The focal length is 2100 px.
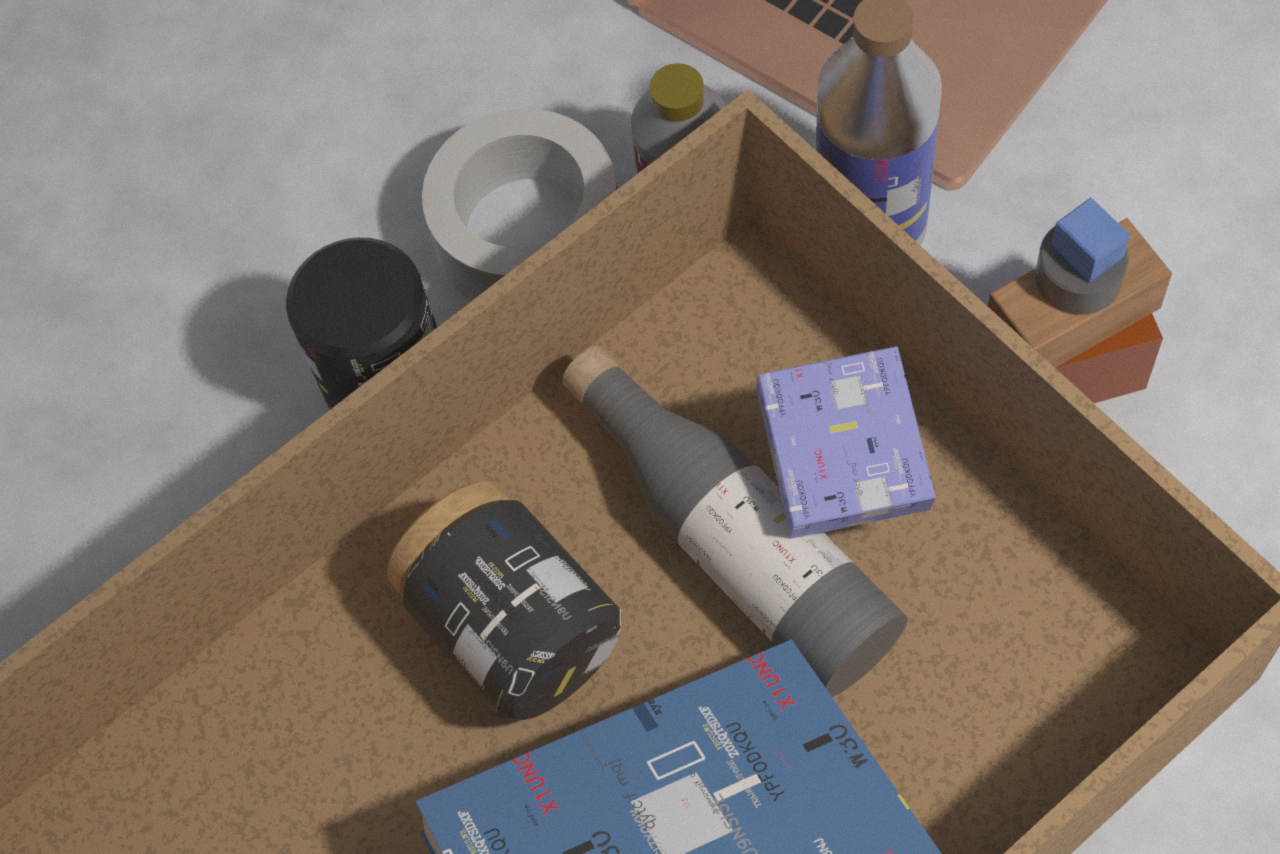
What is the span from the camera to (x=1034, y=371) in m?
1.06

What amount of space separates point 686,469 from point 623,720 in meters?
0.14

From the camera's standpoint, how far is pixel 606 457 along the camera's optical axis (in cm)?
118.6

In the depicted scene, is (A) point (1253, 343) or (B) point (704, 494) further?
(A) point (1253, 343)

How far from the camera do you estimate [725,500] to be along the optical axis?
43.50 inches

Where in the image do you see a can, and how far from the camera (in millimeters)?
(356, 312), 1115 millimeters

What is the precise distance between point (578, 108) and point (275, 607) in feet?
1.19

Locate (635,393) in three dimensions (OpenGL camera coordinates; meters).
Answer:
(-0.002, 0.018, -1.154)

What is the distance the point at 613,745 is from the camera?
104.0 cm

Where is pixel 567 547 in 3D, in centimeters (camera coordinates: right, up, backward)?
(-4.0, -6.7, -116.4)

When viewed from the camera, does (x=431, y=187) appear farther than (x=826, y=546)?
Yes

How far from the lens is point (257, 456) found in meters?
1.21

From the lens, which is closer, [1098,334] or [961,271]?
[1098,334]

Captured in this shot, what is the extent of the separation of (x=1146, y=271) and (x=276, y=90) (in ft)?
1.81

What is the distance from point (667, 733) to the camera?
1.04 meters

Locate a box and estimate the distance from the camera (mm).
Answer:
(844, 442), 1079 mm

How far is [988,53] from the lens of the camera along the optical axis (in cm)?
127.6

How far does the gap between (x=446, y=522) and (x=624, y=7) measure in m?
0.40

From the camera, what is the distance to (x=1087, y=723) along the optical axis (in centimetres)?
110.1
